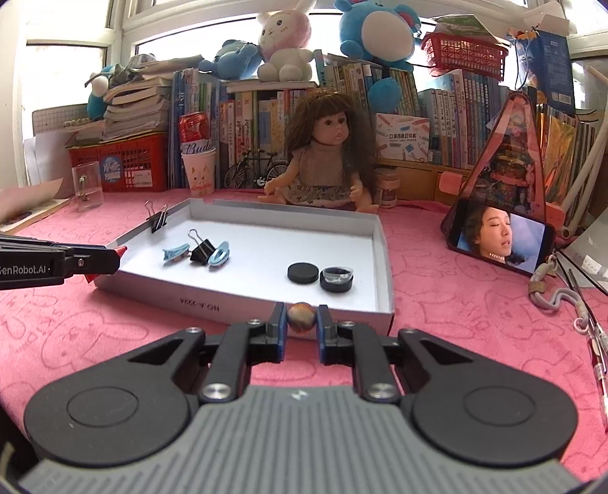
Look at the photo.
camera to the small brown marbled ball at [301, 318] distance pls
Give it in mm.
124
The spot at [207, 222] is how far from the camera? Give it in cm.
43.5
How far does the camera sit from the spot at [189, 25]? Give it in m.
0.669
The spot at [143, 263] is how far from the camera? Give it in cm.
30.5
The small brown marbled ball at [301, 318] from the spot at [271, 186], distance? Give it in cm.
41.1
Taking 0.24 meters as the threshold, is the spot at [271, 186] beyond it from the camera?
Yes
